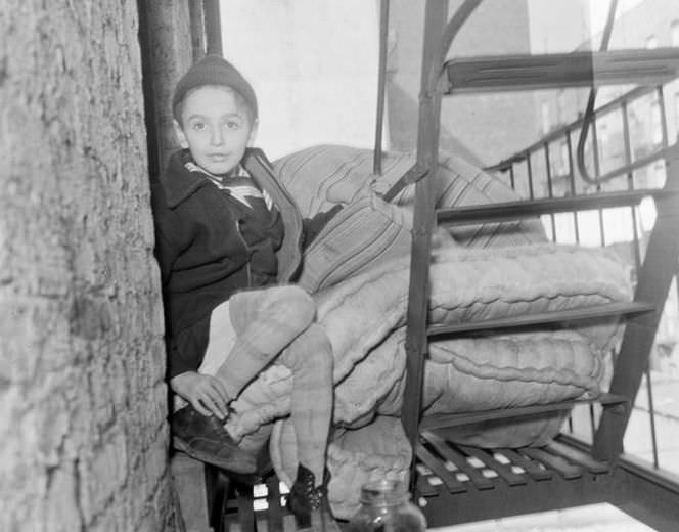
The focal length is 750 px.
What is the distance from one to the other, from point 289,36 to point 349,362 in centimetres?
333

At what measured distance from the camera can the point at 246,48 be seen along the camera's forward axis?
4.30 meters

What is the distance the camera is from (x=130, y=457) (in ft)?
3.21

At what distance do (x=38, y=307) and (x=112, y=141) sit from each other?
17.0 inches

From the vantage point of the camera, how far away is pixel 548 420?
1911 millimetres

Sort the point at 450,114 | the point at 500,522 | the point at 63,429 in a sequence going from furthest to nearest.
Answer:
1. the point at 450,114
2. the point at 500,522
3. the point at 63,429

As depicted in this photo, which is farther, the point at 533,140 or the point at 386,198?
the point at 533,140

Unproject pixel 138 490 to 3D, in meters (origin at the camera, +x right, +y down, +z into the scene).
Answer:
(-0.27, 0.30, 1.01)

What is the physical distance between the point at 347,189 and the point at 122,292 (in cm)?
111

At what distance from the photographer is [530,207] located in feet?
4.28

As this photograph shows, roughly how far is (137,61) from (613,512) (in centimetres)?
370

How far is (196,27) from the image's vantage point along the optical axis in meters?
3.23

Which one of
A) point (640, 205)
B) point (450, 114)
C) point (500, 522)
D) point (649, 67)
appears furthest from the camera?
point (450, 114)

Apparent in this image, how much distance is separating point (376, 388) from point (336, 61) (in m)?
3.18

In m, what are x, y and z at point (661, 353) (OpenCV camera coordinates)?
(2.14, 0.58, 5.00)

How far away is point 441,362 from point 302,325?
0.35 meters

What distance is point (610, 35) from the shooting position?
1.70 metres

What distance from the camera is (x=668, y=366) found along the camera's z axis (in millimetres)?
4812

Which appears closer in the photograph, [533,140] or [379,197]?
[379,197]

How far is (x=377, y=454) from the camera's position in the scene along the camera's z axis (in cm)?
150

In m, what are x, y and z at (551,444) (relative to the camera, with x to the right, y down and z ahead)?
(0.58, 0.49, 2.05)

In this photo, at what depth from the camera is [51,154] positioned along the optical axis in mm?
752

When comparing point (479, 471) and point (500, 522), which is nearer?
point (479, 471)
